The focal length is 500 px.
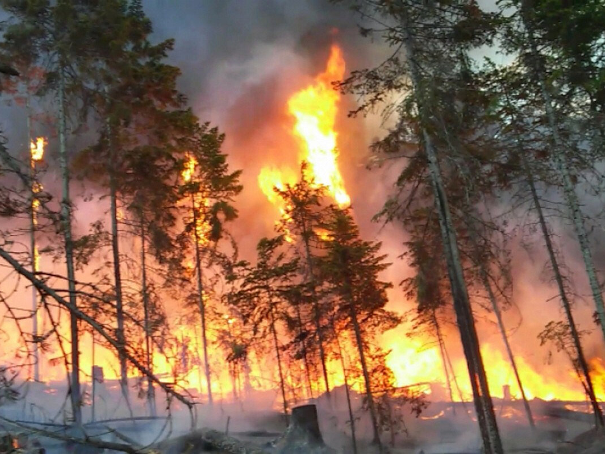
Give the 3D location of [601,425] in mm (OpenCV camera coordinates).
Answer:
(11652, 7717, 19072)

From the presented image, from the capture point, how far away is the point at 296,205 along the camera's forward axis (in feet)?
85.8

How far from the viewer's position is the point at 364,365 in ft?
71.5

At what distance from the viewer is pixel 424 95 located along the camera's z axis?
1304 centimetres

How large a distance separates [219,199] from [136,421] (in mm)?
12521

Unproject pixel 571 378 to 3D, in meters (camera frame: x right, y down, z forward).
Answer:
(17.57, 9.90, 32.03)

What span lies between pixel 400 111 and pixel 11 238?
12.1 metres

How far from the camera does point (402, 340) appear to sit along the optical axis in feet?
123

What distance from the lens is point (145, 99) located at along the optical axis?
2024cm

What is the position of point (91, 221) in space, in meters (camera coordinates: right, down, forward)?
(-9.86, -0.26, 23.58)

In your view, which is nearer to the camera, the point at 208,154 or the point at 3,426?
the point at 3,426

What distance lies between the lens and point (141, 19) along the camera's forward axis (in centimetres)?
2034

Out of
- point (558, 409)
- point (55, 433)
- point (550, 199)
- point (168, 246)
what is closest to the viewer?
point (55, 433)

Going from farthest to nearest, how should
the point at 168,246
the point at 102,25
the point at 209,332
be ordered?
the point at 209,332 > the point at 168,246 > the point at 102,25

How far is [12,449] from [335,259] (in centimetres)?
2092

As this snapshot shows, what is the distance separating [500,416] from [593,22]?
20.6 metres

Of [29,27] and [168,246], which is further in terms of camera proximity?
[168,246]

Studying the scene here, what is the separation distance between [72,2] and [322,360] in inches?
685

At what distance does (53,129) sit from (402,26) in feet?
45.0

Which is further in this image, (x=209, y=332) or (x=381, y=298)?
(x=209, y=332)

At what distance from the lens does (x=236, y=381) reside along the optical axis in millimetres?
56836

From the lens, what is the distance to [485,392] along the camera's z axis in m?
12.0

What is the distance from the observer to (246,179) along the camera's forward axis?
40683 millimetres
